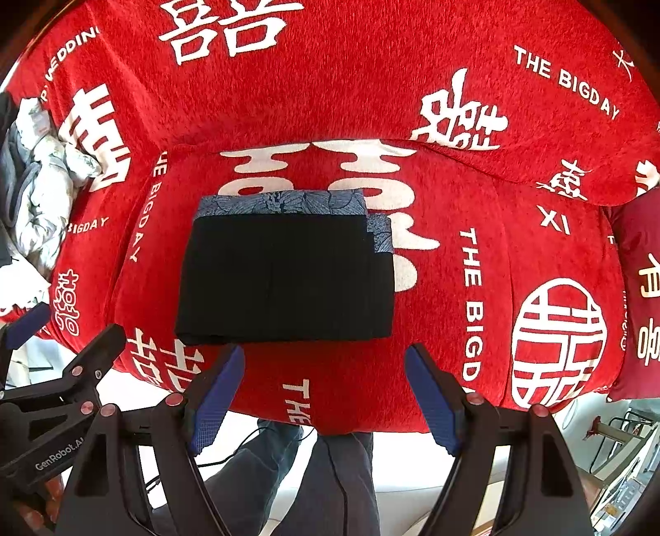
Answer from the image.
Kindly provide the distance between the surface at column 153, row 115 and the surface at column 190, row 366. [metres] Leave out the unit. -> 0.496
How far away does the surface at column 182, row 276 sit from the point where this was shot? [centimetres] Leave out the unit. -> 31.8
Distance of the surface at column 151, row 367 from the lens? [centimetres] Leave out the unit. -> 37.9
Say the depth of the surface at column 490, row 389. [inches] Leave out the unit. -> 12.9
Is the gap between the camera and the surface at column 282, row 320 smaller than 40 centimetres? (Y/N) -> Y
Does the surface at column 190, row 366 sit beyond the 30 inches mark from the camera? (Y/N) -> N
